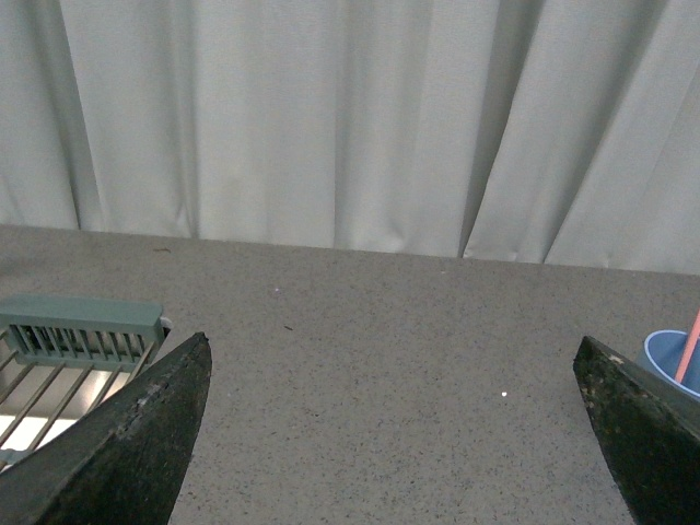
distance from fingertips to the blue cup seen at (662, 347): 15.7 inches
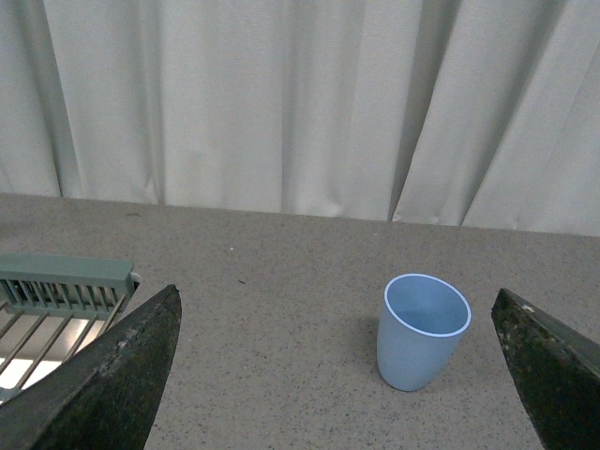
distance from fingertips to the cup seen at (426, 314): 12.7 inches
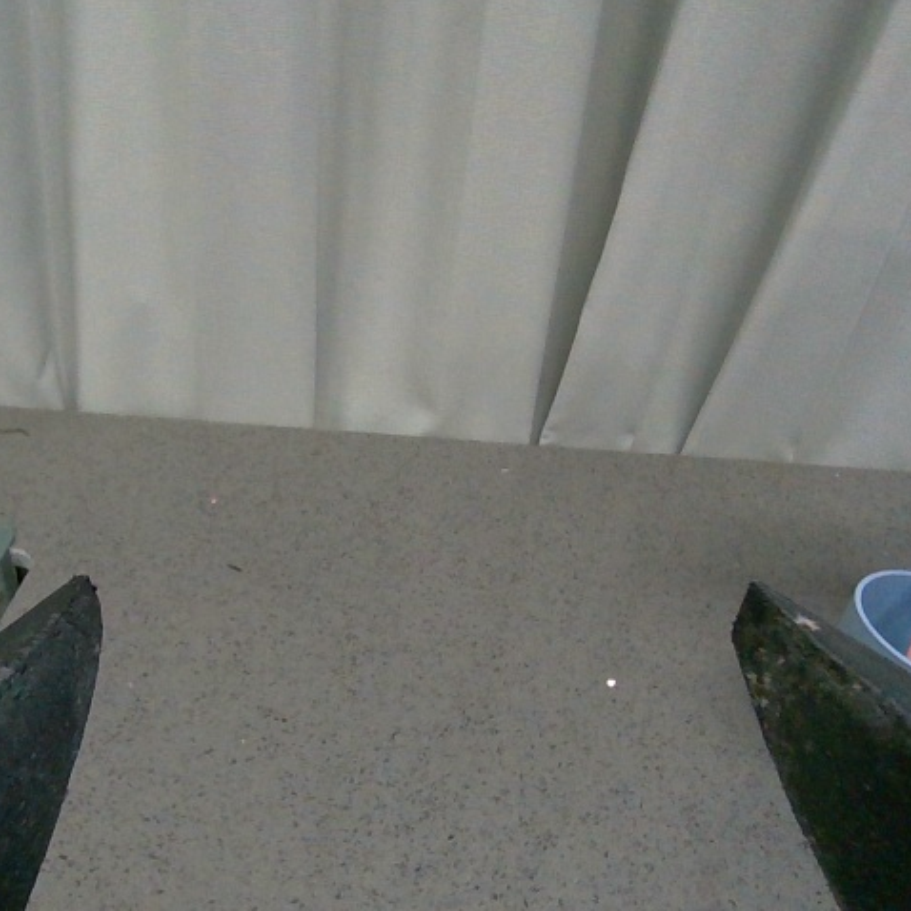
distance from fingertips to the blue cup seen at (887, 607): 15.7 inches
